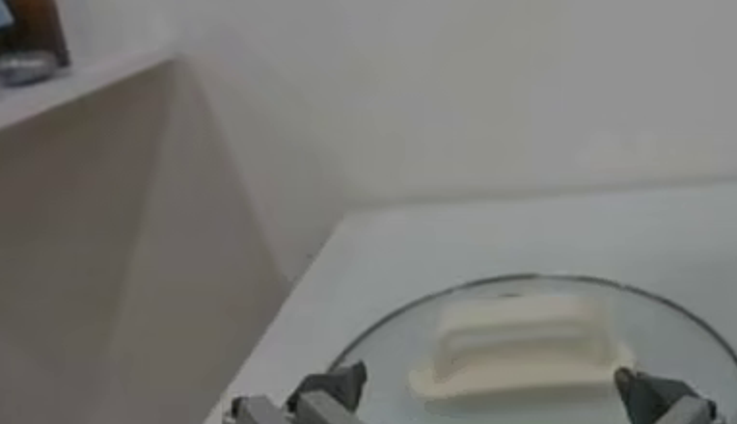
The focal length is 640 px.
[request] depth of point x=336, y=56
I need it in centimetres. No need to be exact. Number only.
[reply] 68
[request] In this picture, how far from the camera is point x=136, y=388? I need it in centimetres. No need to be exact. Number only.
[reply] 96
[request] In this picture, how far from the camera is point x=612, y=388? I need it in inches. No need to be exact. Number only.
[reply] 15
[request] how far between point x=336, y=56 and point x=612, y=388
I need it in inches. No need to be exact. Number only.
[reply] 17
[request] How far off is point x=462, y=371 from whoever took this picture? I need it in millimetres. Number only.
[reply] 388
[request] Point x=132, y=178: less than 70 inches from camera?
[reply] Yes
